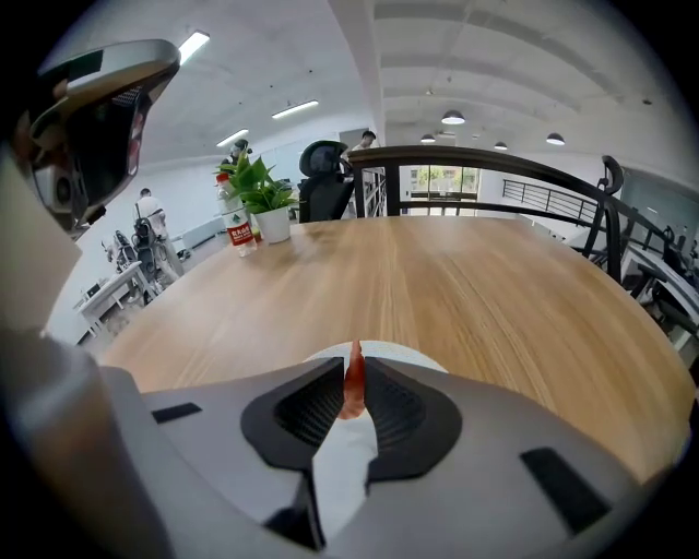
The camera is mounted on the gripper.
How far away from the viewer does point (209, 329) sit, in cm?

Its depth is about 19.4 cm.

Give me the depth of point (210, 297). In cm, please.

It's about 26.5 cm away.

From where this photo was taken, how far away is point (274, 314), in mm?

The depth is 212 mm.

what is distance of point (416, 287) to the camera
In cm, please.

Approximately 23.1 cm.

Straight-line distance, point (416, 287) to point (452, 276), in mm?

Somewhere around 70 mm.

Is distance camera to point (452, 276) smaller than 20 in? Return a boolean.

True

